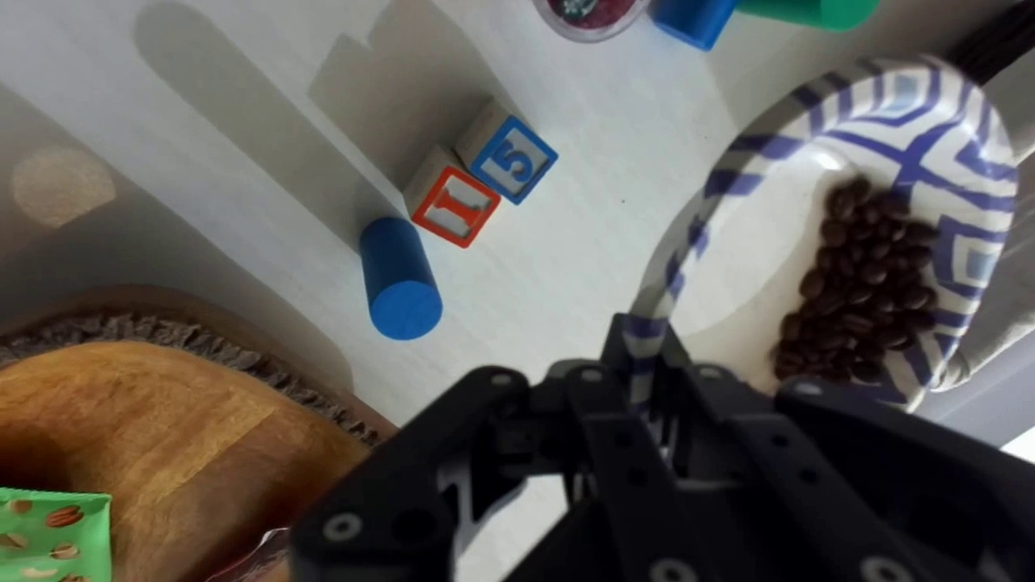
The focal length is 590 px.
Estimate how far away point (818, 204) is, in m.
0.195
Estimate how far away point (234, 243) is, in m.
0.267
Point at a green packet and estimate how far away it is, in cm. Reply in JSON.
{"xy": [56, 534], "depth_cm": 27.3}
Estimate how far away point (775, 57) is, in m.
0.300
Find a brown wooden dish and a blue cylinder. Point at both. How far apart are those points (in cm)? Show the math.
Brown wooden dish: at (154, 387), depth ≈ 27.2 cm
Blue cylinder: at (402, 279), depth ≈ 23.2 cm
Difference across the image ≈ 13.1 cm
Depth difference = 27.2 - 23.2 = 4.0 cm
Straight-line distance = √(difference across the image² + depth difference²) = √(13.1² + 4.0²) = 13.7 cm
